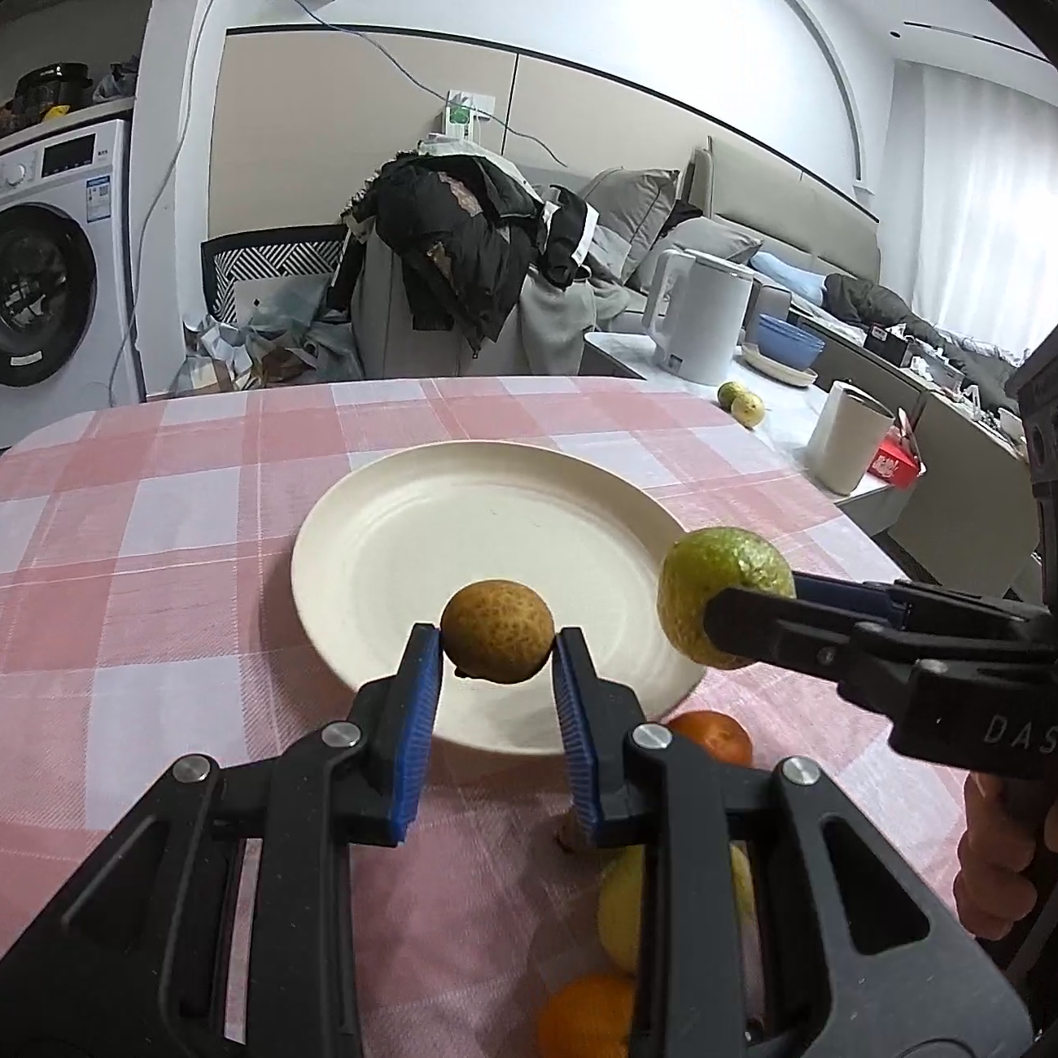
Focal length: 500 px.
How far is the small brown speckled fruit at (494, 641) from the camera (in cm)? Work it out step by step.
Physical size ≈ 2.8 cm
Opposite edges: (487, 680), (506, 579)
Size in the image = √((506 − 487)² + (680 − 579)²) = 103 px
Depth = focal length × physical size ÷ size in the image = 500 × 2.8 ÷ 103 = 13.6 cm
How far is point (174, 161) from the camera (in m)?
0.886
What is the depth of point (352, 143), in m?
1.677
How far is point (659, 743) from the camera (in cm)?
7.4
